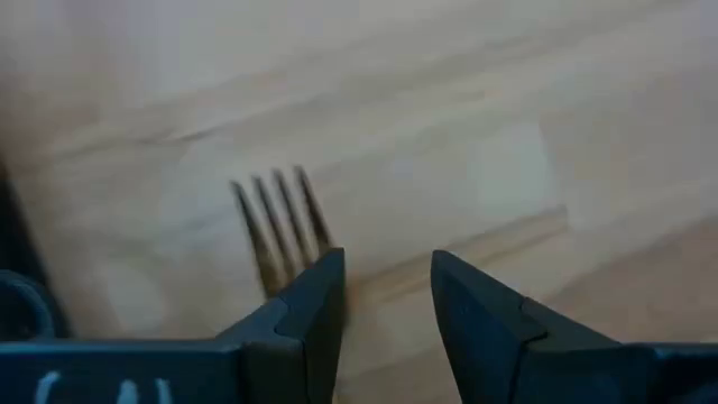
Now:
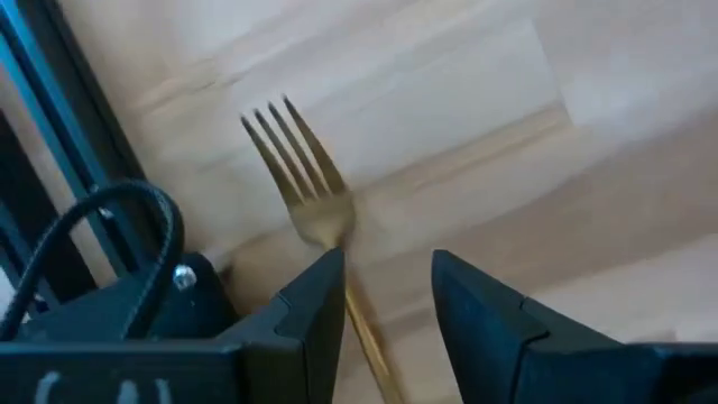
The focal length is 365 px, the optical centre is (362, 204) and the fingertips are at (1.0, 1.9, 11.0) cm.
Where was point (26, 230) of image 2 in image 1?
out of view
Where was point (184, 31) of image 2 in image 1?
[133, 72]
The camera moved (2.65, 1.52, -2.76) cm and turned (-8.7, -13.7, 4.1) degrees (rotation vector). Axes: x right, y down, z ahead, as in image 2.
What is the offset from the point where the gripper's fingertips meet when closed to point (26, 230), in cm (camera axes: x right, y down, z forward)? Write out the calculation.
Match in image 1: out of view, so can't triangulate
Estimated depth ≈ 16.5 cm
Right of the camera ≈ -15.4 cm
Down from the camera ≈ 1.2 cm
Offset = (right, down, depth) - fingertips = (-15.4, 1.2, 16.5) - (1.0, 1.9, 11.0) = (-16.4, -0.7, 5.5) cm
Would closing now pinch that exact spot? no
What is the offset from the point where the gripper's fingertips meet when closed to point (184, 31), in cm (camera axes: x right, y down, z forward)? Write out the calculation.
Match in image 1: (133, 72)
Lens distortion: small
Corrected for the turn = (133, 72) rotated by (8.7, 13.7, -4.1) degrees = (221, 38)
Parallax in x = 221 - 184 = 37 px
Pixels from centre = 221 - 362 = -141 px
Depth = (focal length * move right - pixels from centre * move ahead) / parallax = (365 * 2.65 - (-141) * (-2.76)) / 37 = (967.25 - 389.16) / 37 = 578.09 / 37 = 15.6 cm
Right of the camera = (x - centre x) * depth / focal length = (184 - 362) * 15.6 / 365 = -7.6 cm
Down from the camera = (y - centre y) * depth / focal length = (31 - 204) * 15.6 / 365 = -7.4 cm
Offset = (right, down, depth) - fingertips = (-7.6, -7.4, 15.6) - (1.0, 1.9, 11.0) = (-8.6, -9.3, 4.6) cm
Would closing now pinch that exact spot? no
